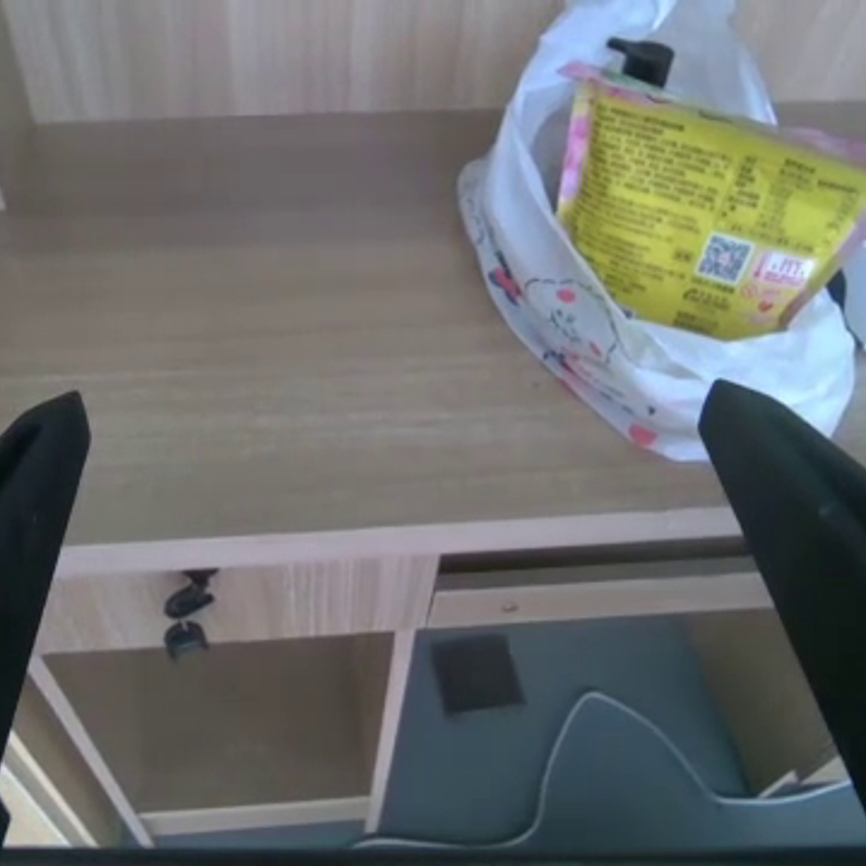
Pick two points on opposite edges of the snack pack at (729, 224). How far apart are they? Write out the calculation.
True size ≈ 14.6 cm
Edges: (561, 177), (843, 257)
Apparent size = √((843 - 561)² + (257 - 177)²) = 293 px
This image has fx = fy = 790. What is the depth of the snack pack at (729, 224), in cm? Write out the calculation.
Distance = focal length × true size / apparent size = 790 × 14.6 / 293 = 39.4 cm
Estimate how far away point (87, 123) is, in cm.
66.2
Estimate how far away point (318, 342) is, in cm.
49.8
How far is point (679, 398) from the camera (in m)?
0.398
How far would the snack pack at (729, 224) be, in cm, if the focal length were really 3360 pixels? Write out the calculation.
Distance = focal length × true size / apparent size = 3360 × 14.6 / 293 = 167.4 cm
